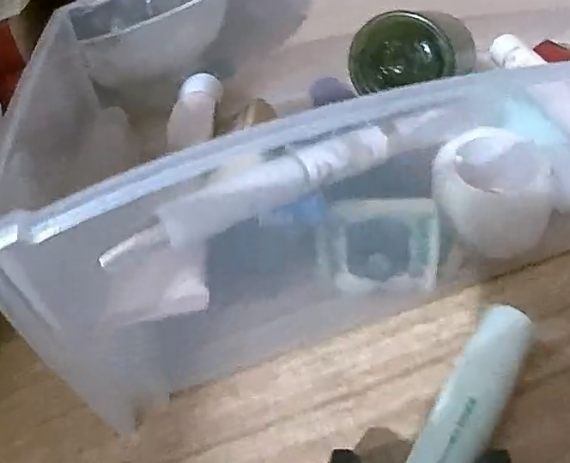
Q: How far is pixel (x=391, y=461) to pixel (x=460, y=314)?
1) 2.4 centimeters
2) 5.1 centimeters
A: 2) 5.1 centimeters
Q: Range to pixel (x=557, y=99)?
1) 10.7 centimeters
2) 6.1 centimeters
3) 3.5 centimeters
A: 1) 10.7 centimeters
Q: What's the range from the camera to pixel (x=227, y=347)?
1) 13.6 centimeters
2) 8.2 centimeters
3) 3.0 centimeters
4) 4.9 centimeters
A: 1) 13.6 centimeters
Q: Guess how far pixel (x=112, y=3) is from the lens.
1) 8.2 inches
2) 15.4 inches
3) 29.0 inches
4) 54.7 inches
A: 1) 8.2 inches
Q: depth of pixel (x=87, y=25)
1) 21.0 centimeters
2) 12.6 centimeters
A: 1) 21.0 centimeters
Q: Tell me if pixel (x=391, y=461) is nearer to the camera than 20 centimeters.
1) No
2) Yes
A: 2) Yes
